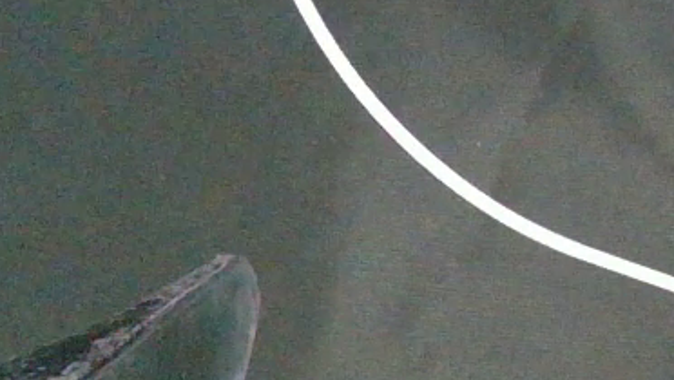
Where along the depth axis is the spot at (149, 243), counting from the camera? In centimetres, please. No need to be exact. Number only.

23

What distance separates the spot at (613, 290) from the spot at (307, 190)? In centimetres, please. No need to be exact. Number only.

9

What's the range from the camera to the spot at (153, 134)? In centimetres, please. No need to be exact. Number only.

23

